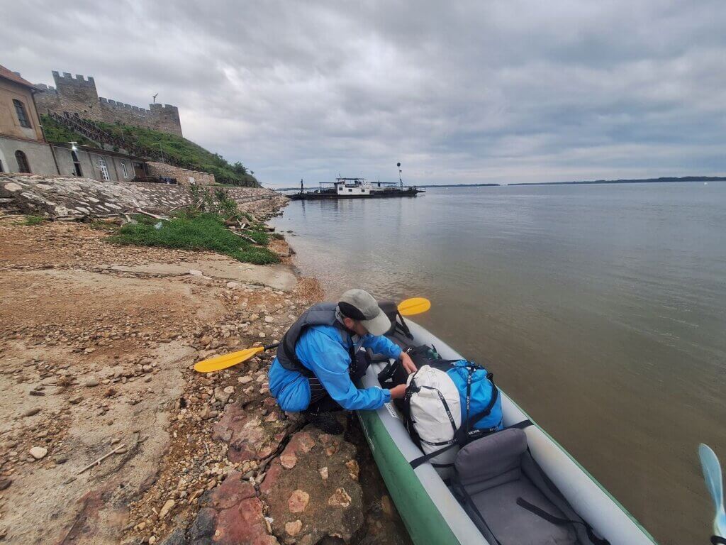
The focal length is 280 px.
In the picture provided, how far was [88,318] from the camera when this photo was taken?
4141 millimetres

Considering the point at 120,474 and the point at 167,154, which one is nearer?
the point at 120,474

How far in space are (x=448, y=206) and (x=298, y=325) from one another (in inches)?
1910

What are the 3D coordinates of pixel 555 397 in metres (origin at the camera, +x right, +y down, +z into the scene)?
(3.03, 1.96, 4.43)

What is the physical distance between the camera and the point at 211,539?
80.1 inches

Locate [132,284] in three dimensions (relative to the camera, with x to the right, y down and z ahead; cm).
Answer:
(-449, 24, 547)

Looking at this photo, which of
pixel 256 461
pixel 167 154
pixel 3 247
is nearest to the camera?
pixel 256 461

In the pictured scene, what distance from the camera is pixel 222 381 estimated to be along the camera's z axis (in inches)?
139

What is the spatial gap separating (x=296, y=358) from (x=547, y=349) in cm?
534

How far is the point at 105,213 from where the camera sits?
34.3ft

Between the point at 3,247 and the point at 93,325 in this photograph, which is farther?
the point at 3,247

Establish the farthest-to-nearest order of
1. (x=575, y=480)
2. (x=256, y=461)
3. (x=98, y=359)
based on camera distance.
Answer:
(x=98, y=359) → (x=256, y=461) → (x=575, y=480)

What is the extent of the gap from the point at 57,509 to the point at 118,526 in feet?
1.48

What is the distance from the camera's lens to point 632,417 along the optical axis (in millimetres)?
4066

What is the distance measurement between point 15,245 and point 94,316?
4.58 meters

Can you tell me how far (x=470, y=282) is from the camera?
9.62m

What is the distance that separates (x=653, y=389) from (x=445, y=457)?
4627mm

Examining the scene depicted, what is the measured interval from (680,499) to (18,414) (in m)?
6.66

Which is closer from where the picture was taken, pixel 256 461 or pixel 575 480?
pixel 575 480

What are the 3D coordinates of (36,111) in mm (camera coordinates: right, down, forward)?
(-19171, -9429, 16516)

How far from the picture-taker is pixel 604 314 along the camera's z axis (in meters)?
7.15

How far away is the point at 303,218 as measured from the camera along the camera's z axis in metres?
30.6

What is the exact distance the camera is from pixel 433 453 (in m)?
2.31
